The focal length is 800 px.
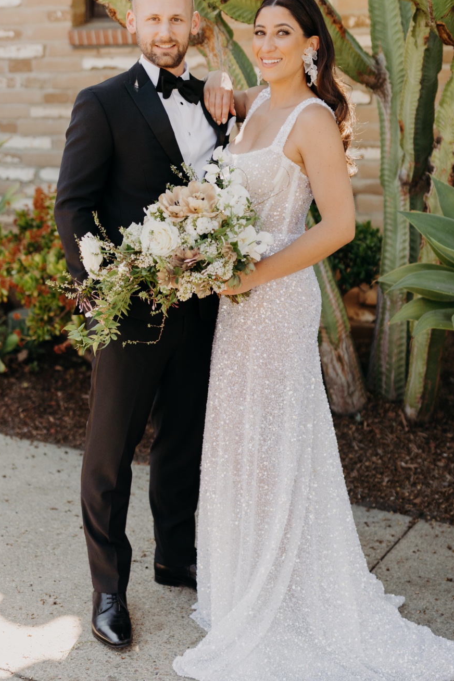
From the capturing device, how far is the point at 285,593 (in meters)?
2.89

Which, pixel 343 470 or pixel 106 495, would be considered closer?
pixel 106 495

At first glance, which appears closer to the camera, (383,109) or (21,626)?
(21,626)

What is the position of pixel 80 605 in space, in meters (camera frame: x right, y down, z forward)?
(-0.58, 1.04, 3.25)

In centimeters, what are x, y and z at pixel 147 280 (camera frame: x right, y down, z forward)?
(-25, -19, 255)

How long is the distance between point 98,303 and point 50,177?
16.5 feet

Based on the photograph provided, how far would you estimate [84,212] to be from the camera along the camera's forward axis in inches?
109

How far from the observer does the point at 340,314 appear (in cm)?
473

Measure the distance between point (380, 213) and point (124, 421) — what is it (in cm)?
365

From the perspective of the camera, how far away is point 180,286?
8.04 feet

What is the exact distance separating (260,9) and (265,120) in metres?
0.38

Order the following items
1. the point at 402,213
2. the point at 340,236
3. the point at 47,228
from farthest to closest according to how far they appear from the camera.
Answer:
the point at 47,228 → the point at 402,213 → the point at 340,236

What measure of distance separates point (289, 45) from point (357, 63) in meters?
1.79

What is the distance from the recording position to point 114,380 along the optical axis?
2.90 meters

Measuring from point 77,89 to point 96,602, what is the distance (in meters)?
5.06

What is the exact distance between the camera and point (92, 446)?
9.76ft

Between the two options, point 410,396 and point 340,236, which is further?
point 410,396

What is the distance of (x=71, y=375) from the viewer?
5.76m

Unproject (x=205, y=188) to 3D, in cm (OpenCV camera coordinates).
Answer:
(-7, -47, 243)

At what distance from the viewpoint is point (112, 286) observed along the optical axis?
8.37 ft

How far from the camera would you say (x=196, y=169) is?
288 cm

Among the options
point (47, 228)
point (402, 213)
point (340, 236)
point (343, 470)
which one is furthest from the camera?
point (47, 228)

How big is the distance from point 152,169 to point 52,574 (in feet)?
5.86
